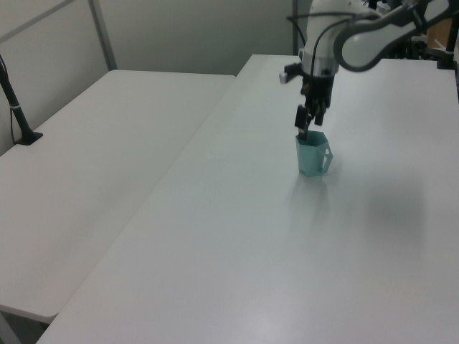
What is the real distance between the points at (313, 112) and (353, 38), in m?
0.251
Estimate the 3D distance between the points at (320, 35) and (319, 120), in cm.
27.0
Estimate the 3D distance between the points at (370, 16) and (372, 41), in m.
0.102
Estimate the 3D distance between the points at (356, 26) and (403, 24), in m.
0.088
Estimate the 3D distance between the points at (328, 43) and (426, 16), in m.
0.216
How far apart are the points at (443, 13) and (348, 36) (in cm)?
17.5
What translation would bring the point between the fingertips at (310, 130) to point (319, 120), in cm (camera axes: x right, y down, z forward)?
2.9, -2.9, 2.0
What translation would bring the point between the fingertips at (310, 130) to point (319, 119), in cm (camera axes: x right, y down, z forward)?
2.8, -3.3, 1.8
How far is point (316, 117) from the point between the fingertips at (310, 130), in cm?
4.7
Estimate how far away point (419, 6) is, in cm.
82.0
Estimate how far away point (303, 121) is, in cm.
107.2
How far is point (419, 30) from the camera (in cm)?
84.0
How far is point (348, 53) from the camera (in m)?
0.885
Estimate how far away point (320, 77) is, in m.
1.041
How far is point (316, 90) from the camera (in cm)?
105.4
